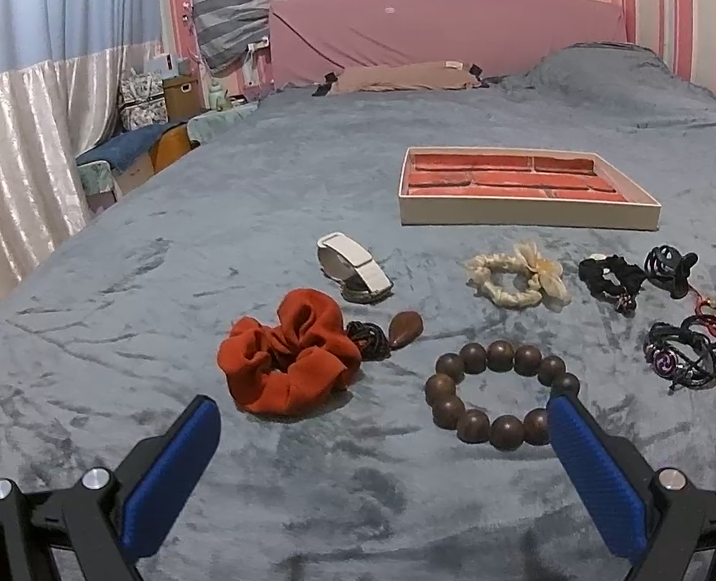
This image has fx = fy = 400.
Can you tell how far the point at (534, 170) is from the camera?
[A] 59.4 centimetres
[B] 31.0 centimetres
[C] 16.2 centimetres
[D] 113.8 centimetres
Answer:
A
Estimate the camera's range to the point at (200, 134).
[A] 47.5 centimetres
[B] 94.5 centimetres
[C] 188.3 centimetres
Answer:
C
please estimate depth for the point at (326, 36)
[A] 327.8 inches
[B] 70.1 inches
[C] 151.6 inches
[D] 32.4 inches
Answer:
B
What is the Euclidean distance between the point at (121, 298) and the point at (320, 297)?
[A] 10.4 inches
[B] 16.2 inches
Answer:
A
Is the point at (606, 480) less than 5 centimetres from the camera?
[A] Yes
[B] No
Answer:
B
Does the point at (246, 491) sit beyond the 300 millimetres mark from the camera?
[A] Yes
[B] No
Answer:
B
